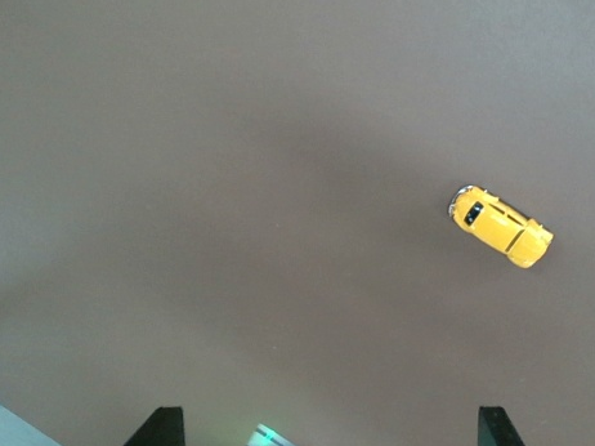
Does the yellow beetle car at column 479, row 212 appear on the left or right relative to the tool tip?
right
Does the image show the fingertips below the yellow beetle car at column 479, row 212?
yes
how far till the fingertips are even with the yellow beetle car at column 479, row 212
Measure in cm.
34.3
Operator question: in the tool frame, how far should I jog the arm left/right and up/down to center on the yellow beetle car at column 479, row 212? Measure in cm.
12.5 to the right, then 4.8 up
